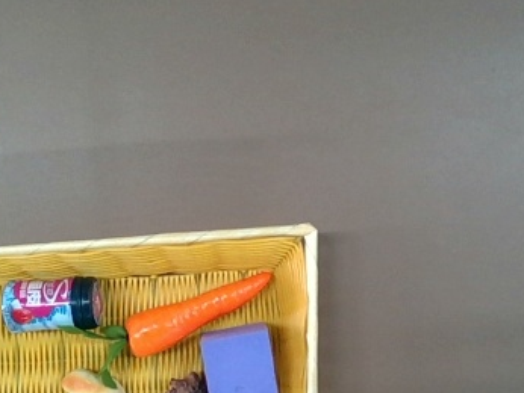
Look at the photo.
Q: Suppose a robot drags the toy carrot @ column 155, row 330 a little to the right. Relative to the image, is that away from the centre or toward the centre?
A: toward the centre
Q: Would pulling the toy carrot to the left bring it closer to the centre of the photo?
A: no
